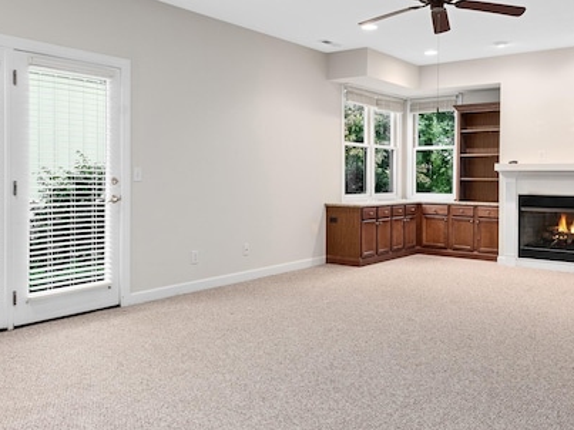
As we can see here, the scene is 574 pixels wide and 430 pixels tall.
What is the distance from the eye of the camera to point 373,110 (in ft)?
27.2

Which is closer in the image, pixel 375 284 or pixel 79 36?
pixel 79 36

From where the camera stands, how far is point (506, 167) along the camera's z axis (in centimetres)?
707

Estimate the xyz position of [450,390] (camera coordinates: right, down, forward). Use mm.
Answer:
(891, 951, 3021)

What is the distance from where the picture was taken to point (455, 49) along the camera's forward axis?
6853mm

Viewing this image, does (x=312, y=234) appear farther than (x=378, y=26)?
Yes

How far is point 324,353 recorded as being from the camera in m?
3.69

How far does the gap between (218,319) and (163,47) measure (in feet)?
8.46

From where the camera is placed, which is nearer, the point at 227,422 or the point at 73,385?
the point at 227,422

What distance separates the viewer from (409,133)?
8848mm

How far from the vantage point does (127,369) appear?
348cm

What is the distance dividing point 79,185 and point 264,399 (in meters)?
2.69

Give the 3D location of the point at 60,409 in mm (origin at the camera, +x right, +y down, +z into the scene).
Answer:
(-1109, 954, 2923)

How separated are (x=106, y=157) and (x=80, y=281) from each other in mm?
1060

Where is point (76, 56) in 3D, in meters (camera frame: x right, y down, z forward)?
(-1.71, -1.30, 4.64)

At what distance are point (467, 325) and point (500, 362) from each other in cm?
88

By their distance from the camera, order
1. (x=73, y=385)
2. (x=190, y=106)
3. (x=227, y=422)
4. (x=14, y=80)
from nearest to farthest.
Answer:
(x=227, y=422) < (x=73, y=385) < (x=14, y=80) < (x=190, y=106)

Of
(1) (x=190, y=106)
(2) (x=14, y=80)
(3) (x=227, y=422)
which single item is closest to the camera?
(3) (x=227, y=422)

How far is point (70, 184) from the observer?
15.4 feet

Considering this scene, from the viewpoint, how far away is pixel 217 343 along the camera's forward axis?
3.93 m

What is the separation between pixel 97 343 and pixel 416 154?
20.5 ft

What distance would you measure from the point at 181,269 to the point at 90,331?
53.1 inches

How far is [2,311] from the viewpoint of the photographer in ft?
14.3
